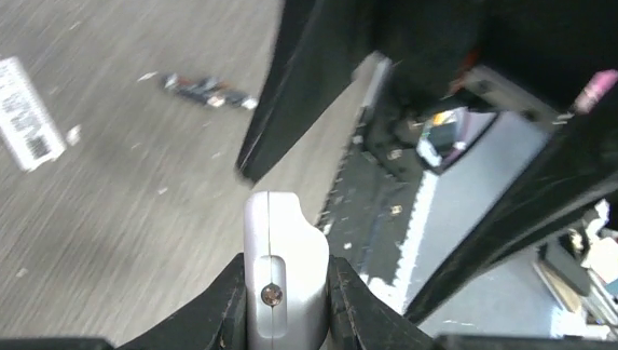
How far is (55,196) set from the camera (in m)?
0.26

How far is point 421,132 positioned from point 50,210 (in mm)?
370

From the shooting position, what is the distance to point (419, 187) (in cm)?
49.6

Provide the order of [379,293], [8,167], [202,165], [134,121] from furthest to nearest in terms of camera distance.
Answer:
[379,293], [202,165], [134,121], [8,167]

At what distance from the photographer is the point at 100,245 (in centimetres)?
27.2

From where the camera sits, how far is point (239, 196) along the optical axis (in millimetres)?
346

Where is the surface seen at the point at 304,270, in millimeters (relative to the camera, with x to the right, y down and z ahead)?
(-1, 23, 109)

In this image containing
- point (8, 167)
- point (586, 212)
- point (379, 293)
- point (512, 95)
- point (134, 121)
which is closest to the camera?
point (586, 212)

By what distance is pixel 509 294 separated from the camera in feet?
1.97

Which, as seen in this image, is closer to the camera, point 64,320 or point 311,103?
point 311,103

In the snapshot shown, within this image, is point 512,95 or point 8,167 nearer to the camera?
point 512,95

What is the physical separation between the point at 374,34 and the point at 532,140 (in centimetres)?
62.7

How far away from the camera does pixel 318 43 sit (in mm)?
155

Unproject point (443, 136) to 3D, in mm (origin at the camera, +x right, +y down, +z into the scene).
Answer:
(155, -43, 544)

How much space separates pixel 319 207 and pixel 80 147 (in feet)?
0.65

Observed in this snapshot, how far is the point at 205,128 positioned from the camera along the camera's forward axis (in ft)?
1.10

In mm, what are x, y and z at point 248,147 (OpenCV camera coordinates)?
(-21, -9, 162)

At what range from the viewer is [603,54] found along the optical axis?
0.13m

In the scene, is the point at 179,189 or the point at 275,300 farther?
the point at 179,189

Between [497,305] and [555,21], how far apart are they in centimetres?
51.6

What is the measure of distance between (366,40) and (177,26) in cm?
19.8

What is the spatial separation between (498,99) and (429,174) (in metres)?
0.34

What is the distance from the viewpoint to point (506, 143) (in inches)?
26.01
